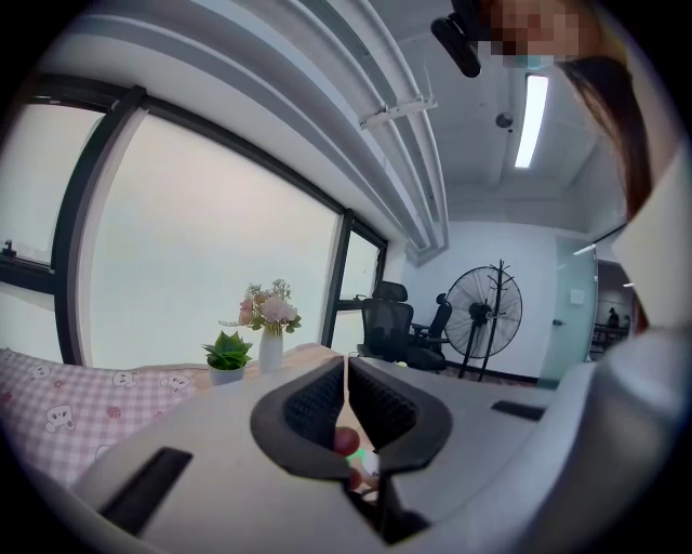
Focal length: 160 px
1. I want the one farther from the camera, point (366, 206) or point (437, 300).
Point (437, 300)
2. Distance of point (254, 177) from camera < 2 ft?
No
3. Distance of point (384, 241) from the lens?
7.1 ft
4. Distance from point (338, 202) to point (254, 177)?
2.4 ft
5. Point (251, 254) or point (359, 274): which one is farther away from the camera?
Point (359, 274)
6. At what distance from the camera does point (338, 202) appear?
4.6 ft
